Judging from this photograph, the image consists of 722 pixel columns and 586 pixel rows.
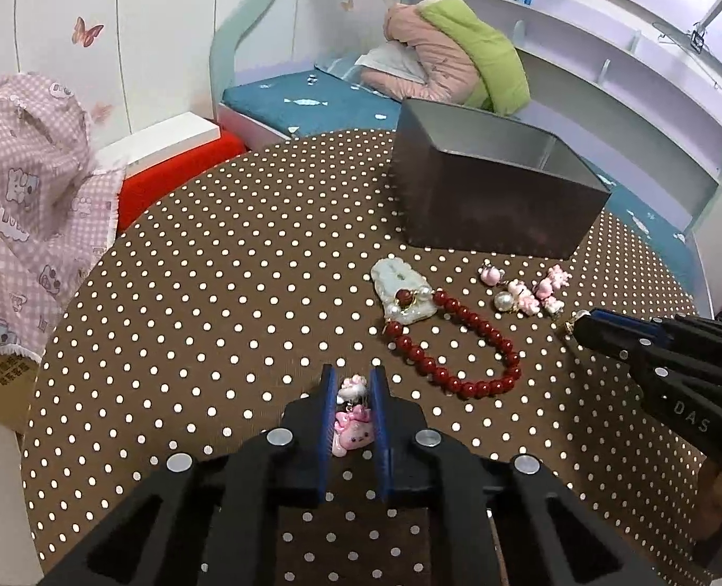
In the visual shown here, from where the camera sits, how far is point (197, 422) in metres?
0.12

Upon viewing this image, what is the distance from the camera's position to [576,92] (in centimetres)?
106.3

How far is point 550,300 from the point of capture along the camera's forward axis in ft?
0.59

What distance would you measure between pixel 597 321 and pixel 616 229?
0.714ft

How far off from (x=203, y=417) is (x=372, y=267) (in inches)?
4.56

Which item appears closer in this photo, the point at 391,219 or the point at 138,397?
the point at 138,397

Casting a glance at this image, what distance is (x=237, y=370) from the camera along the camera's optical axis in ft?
0.45

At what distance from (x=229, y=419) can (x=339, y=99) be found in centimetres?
128.9

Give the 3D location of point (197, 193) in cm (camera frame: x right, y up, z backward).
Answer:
(-12.1, 7.4, -21.1)

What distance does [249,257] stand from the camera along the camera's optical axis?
0.18 meters

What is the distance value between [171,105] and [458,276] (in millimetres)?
1377

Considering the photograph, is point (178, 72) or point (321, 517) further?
point (178, 72)

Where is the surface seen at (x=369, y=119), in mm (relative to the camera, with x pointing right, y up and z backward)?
(32, 597, -1006)

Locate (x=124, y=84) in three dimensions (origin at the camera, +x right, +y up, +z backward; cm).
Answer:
(-87.4, 77.9, -76.9)

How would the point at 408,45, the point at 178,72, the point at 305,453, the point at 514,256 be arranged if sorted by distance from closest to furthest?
the point at 305,453 → the point at 514,256 → the point at 178,72 → the point at 408,45

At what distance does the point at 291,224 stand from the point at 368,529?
17.5 cm

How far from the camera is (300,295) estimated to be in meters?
0.17

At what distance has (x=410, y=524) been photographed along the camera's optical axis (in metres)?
0.10

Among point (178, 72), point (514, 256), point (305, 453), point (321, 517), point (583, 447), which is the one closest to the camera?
point (305, 453)

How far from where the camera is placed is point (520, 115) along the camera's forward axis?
4.462 feet

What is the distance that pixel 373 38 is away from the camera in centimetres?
141.2

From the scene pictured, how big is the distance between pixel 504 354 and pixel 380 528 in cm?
10.7

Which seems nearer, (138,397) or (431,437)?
(431,437)
